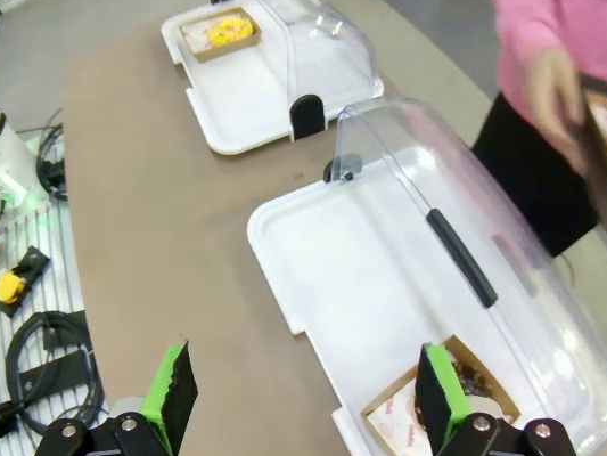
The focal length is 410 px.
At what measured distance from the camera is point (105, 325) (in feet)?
1.633

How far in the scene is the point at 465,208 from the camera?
1.148 ft

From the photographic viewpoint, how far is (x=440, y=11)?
2.311 metres

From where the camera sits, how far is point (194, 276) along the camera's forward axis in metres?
0.530

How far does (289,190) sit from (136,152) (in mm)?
276

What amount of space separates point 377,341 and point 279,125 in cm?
35.1

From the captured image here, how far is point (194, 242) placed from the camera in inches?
21.88

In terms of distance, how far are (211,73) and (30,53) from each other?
2719mm

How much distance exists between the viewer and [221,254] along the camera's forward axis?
544 millimetres

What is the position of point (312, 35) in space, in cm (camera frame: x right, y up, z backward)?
(1.3, 26.0, -51.8)

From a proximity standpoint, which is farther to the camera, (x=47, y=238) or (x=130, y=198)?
(x=47, y=238)

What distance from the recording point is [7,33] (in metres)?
2.673

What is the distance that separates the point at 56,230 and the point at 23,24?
3.286 metres

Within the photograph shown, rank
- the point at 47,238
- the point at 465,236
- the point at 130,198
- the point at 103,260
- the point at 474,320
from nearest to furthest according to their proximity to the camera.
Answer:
1. the point at 465,236
2. the point at 474,320
3. the point at 103,260
4. the point at 130,198
5. the point at 47,238

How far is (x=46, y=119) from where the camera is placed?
6.527 feet

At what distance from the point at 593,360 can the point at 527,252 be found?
117 millimetres

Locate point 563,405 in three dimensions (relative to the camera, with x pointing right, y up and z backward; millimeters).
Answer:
(205, -137, -257)

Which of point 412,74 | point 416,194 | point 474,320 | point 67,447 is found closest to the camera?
point 67,447

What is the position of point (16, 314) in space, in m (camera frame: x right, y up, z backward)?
(-0.561, -0.164, -0.656)

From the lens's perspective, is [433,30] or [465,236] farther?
[433,30]

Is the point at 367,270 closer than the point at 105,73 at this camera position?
Yes

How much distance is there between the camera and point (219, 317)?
501mm

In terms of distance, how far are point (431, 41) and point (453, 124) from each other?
687 mm
